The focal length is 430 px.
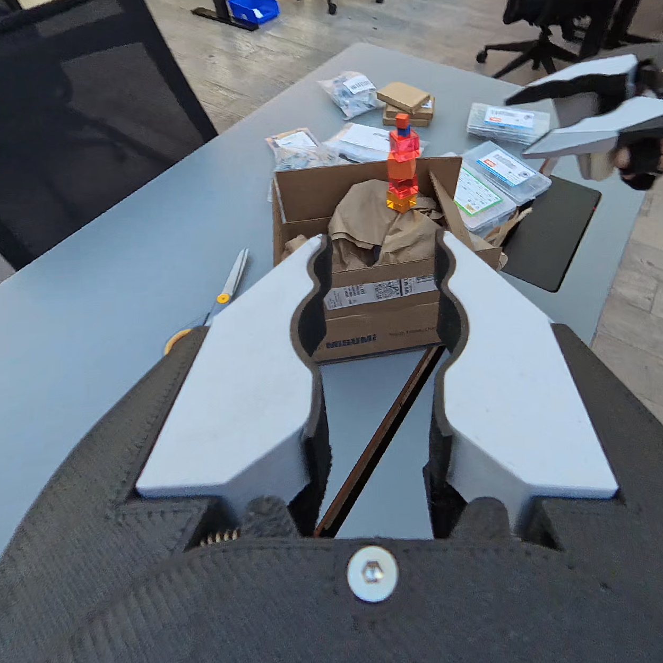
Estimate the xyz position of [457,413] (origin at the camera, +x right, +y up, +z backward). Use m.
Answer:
(0.022, -0.014, -0.074)

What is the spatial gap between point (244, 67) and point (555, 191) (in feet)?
7.99

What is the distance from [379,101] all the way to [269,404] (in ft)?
2.97

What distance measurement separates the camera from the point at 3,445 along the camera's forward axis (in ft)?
1.81

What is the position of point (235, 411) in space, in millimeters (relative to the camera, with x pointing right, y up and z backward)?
(-16, -13, -80)

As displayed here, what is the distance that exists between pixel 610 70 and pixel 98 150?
2.755ft

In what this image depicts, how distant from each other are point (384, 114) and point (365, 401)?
2.019 feet

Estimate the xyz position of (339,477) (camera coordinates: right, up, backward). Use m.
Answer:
(0.013, -0.153, -0.488)

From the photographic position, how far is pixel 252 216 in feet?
2.32

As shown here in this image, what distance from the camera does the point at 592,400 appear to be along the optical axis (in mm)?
73

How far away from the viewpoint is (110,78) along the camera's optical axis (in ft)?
2.54

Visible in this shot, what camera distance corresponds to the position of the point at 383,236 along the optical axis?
0.51 meters

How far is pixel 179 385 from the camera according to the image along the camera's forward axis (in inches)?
3.40

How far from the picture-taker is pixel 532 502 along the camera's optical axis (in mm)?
63

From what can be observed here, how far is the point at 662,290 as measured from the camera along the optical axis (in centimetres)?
139.9

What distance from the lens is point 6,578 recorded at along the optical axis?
0.06 m
